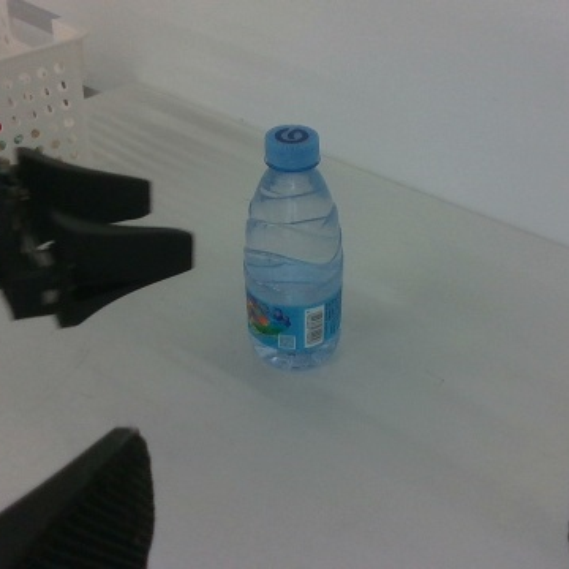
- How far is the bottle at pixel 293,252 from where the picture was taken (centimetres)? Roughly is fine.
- about 43 centimetres
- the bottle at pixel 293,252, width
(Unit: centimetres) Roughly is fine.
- about 6 centimetres
